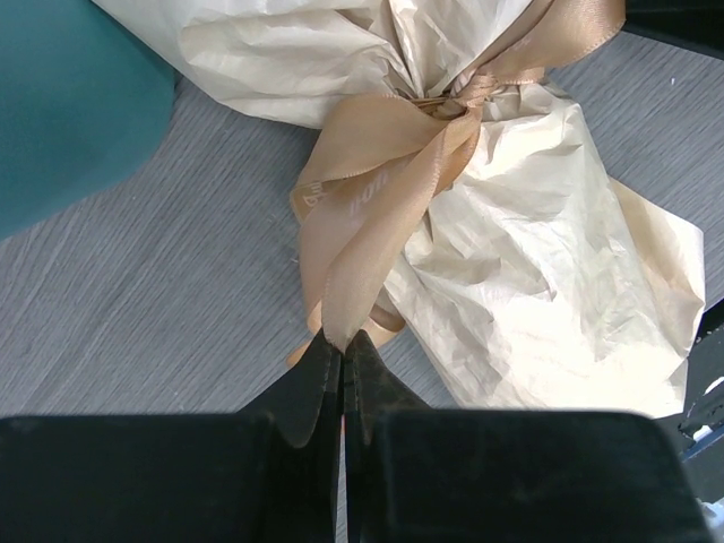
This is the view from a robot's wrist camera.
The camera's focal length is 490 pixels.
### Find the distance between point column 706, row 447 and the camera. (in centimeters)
Around 28.2 centimeters.

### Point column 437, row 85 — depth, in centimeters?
Around 15.1 centimeters.

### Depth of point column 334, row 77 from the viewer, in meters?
I'd say 0.156 meters.

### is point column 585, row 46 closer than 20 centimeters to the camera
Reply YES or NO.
YES.

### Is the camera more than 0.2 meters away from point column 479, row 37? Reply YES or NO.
NO.

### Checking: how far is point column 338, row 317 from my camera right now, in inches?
That's 4.9 inches.

